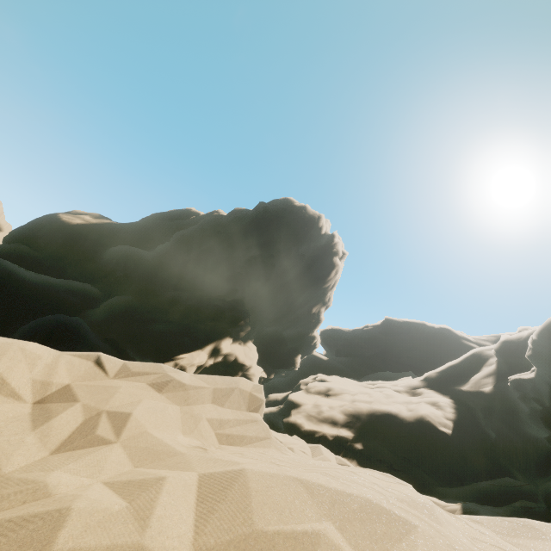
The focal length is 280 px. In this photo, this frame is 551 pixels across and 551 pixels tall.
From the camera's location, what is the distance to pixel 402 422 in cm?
2203

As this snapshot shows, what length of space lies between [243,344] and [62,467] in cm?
2504

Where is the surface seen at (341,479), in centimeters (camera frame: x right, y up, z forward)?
(48, -149, 201)

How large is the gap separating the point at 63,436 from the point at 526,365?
1128 inches

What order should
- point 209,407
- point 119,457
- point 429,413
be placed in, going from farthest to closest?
point 429,413 → point 209,407 → point 119,457

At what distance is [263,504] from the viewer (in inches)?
63.5

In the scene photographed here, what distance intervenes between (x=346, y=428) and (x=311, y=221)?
2221 centimetres

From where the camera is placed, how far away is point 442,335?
49188mm

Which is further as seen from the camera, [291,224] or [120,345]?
[291,224]

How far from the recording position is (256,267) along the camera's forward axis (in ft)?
92.3

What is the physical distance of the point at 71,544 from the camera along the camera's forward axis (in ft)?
3.96

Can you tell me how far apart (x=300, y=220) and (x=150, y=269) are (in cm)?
1732

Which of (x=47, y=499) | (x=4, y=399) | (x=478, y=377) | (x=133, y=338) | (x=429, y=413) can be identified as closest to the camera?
(x=47, y=499)

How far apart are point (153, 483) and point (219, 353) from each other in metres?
22.0

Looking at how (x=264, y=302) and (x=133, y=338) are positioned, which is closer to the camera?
(x=133, y=338)

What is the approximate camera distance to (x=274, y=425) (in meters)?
29.1

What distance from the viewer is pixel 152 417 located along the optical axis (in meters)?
2.72

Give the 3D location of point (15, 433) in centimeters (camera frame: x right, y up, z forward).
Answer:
(-198, -121, 210)

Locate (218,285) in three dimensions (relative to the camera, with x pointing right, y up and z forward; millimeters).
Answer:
(-5569, -963, 26797)

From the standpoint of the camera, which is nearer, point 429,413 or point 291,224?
point 429,413

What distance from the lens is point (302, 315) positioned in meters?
37.0

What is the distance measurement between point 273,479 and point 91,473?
3.99ft

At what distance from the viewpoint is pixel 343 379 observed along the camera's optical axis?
3544 centimetres
